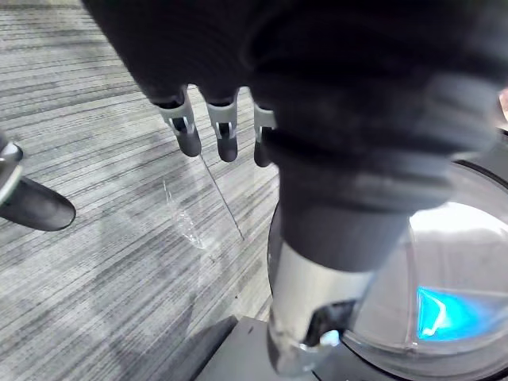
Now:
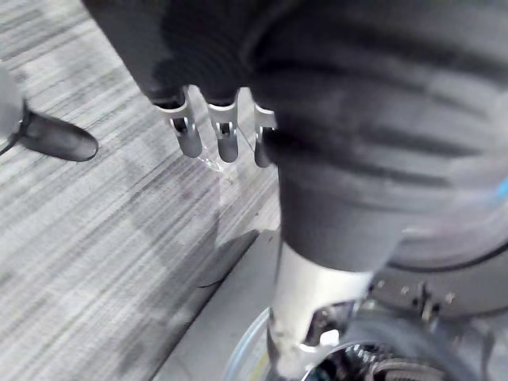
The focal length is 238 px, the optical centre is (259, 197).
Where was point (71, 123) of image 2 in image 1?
[53, 189]
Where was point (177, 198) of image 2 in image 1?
[151, 276]
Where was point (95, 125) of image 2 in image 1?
[79, 193]
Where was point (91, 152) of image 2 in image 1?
[66, 221]
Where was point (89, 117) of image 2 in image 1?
[74, 185]
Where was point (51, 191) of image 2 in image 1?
[5, 263]
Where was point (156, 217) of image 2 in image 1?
[122, 300]
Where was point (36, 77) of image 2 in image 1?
[30, 141]
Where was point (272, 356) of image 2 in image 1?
on the gripper
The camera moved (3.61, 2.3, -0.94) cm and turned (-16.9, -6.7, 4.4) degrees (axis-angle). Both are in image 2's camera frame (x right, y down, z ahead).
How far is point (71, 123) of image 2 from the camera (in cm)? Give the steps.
Same point in image 1: (53, 189)
Lens distortion: small
With the camera's turn undone = (53, 189) rotated by (16.9, 6.7, -4.4) degrees = (87, 134)
Disparity in x = 87 − 71 = 16 px
Pixels from centre = 87 − 259 = -172 px
Depth = (focal length × move right − pixels from centre × move ahead) ÷ disparity = (238 × 3.61 − (-172) × (-0.94)) ÷ 16 = (859.18 − 161.68) ÷ 16 = 697.5 ÷ 16 = 43.6 cm
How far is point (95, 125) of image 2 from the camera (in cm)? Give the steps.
Same point in image 1: (79, 193)
Lens distortion: small
With the camera's turn undone = (79, 193) rotated by (16.9, 6.7, -4.4) degrees = (111, 136)
Disparity in x = 111 − 95 = 16 px
Pixels from centre = 111 − 259 = -148 px
Depth = (focal length × move right − pixels from centre × move ahead) ÷ disparity = (238 × 3.61 − (-148) × (-0.94)) ÷ 16 = (859.18 − 139.12) ÷ 16 = 720.06 ÷ 16 = 45.0 cm
